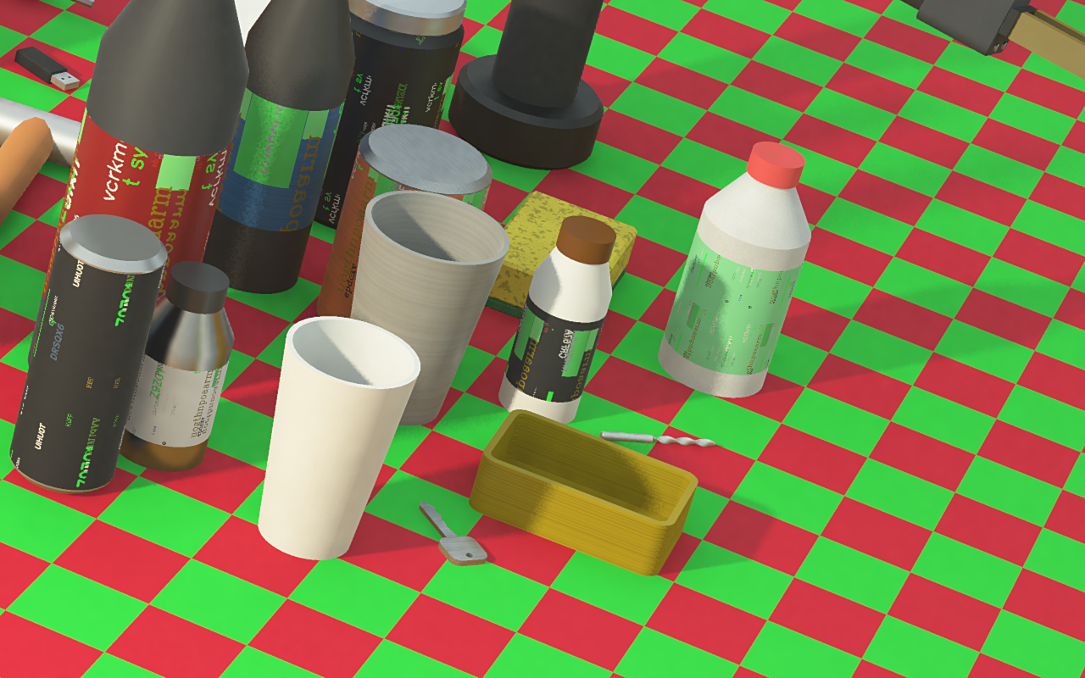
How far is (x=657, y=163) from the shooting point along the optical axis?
2.546 m

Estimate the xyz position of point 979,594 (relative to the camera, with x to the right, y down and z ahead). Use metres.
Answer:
(0.232, 0.136, 2.182)

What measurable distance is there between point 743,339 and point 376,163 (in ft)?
0.781

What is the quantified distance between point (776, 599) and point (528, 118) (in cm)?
46.1

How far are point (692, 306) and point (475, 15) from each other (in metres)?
0.449

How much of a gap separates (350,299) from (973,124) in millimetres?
647

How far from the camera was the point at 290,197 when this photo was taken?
7.346 ft

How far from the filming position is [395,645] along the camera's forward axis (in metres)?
1.991

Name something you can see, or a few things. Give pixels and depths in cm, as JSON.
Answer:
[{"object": "plug", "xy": [45, 68], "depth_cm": 242.3}]

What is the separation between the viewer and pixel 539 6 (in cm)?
246.2

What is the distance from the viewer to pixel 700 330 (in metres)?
2.286

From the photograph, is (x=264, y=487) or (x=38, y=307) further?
(x=38, y=307)

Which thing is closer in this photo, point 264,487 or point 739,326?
point 264,487

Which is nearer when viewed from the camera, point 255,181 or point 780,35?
point 255,181

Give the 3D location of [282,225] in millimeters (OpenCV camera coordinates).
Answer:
(-142, -62, 2247)

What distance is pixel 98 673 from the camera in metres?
1.905

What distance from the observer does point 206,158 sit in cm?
205.8

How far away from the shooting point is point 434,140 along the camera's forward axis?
2.234 meters
